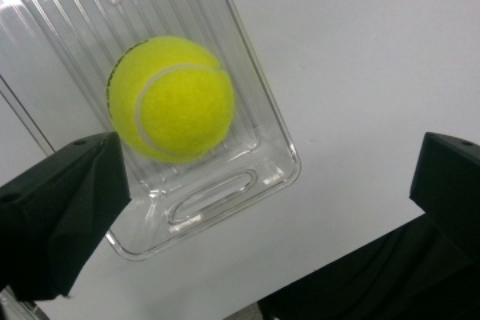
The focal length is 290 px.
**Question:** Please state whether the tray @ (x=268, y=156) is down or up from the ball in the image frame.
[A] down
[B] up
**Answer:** A

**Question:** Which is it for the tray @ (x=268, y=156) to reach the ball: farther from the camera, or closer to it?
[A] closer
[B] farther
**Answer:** A

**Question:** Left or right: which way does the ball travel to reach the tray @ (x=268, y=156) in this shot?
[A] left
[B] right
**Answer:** B

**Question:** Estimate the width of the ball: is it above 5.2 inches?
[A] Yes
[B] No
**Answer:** B

